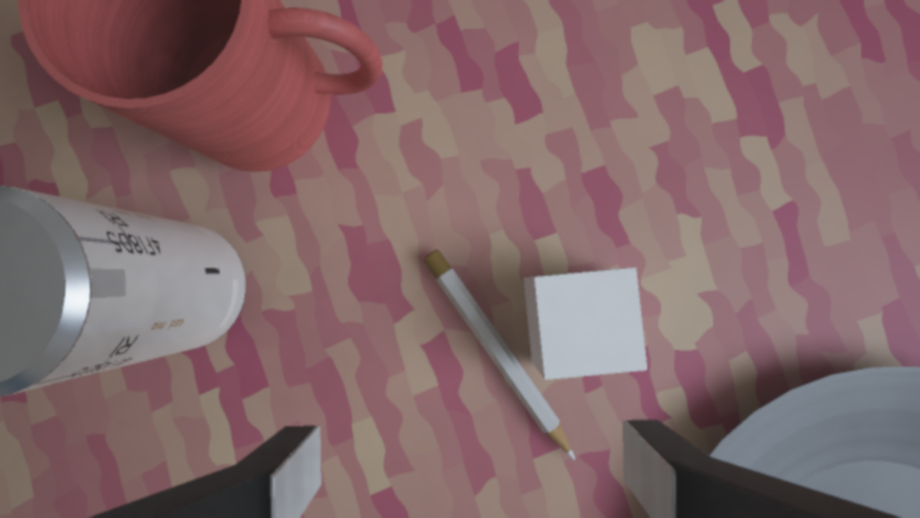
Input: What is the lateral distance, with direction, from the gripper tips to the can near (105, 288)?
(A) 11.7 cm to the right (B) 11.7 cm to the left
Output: B
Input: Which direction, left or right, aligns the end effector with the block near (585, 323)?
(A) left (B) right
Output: B
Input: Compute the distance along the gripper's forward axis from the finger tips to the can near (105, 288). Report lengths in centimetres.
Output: 1.7 cm
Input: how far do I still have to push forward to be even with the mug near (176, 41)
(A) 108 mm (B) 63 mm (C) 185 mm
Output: A
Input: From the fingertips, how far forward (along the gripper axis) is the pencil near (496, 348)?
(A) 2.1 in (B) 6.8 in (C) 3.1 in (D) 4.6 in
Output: D
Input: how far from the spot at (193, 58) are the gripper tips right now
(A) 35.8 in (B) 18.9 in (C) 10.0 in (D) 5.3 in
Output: C
